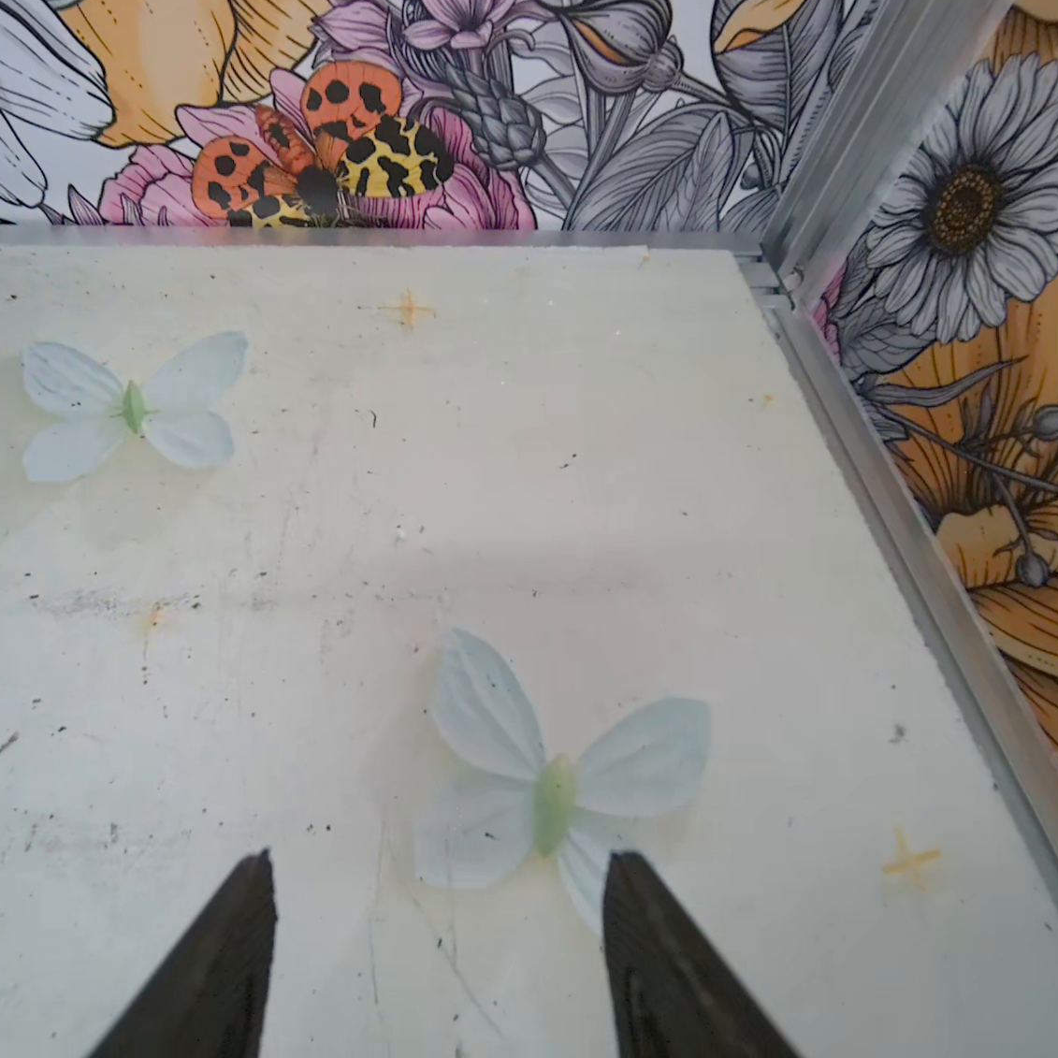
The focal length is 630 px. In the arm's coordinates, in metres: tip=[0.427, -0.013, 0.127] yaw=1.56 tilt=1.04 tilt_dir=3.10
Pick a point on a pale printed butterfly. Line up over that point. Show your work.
Pale printed butterfly: pixel (548, 781)
Where the gripper would land: (411, 930)
Offset right in the image ≈ 0.047 m
Offset up in the image ≈ 0.042 m
Image right, in the arm's axes = (cos(yaw), sin(yaw)) = (cos(1.56), sin(1.56)) = (0.011, 1.000)
Image up, in the arm's axes = (-sin(yaw), cos(yaw)) = (-1.000, 0.011)
Move = offset right × image right + offset up × image up = 0.047 × (0.011, 1.000) + 0.042 × (-1.000, 0.011) = (-0.041, 0.047) m
Target = tip + move = (0.427, -0.013) + (-0.041, 0.047) = (0.386, 0.034) m
Distance to move = √((-0.041)² + 0.047²) = 0.062 m
Already lined up (within 0.02 m)? 0.062 ≥ 0.02, so no
